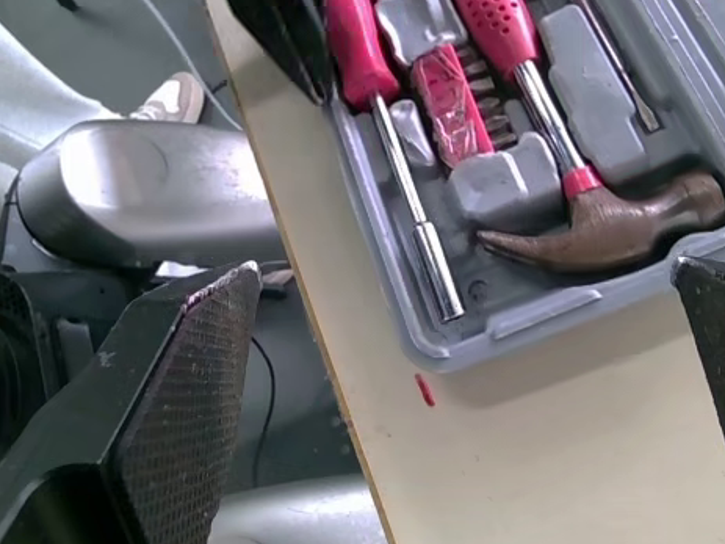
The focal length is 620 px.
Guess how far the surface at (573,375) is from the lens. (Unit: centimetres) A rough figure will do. 20cm.
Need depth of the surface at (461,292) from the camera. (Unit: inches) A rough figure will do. 8in.
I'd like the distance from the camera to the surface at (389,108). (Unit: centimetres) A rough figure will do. 23cm.
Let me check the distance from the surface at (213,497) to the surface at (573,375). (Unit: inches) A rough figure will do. 6in.
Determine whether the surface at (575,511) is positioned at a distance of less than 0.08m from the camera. No.
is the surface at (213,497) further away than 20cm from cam No.
